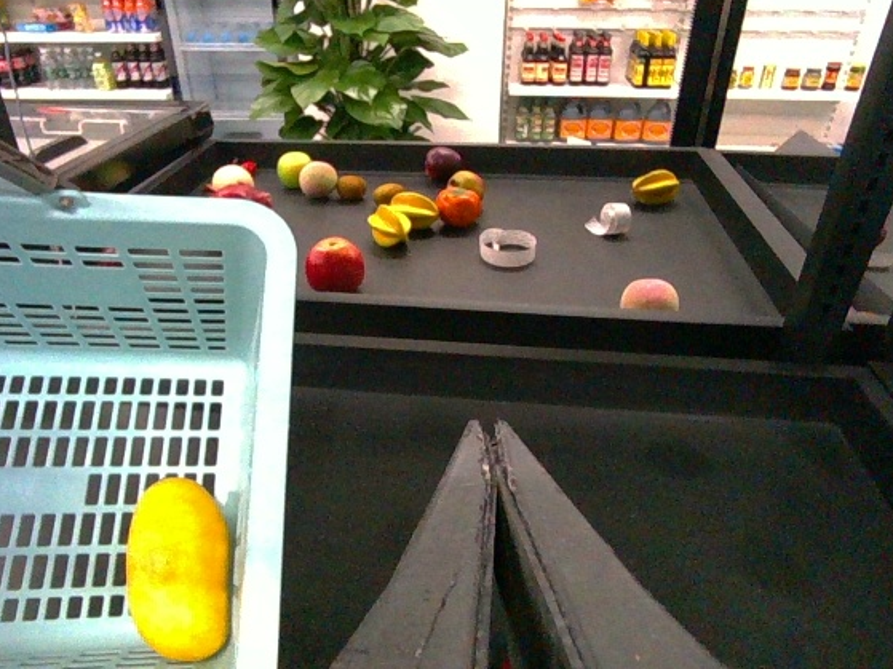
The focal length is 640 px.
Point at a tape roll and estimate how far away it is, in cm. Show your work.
Position in the image: (508, 246)
Endpoints: (478, 249), (535, 249)
Size in the image = 535 - 478 = 57 px
Actual size ~ 9.9 cm
Distance = focal length * actual size / size in the image = 640 * 9.9 / 57 = 111.2 cm
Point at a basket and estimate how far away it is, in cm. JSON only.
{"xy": [101, 286], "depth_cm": 41.0}
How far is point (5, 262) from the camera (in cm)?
38.8
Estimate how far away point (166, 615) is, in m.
0.378
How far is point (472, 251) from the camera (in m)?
1.130
